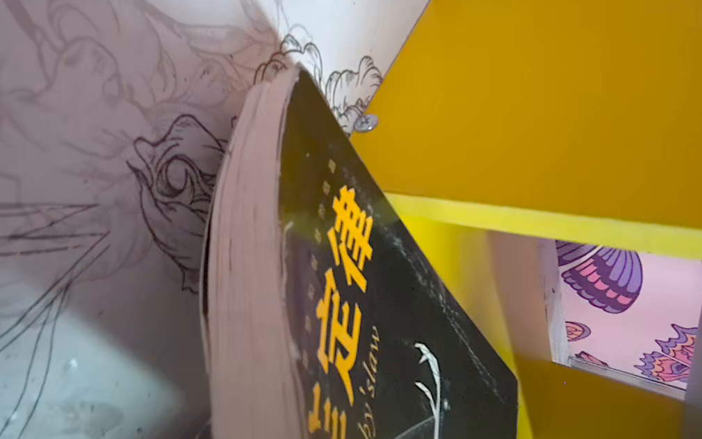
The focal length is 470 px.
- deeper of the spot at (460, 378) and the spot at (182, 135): The spot at (460, 378)
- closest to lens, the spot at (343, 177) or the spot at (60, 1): The spot at (60, 1)
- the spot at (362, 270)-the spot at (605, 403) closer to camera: The spot at (362, 270)
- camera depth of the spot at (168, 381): 0.139m
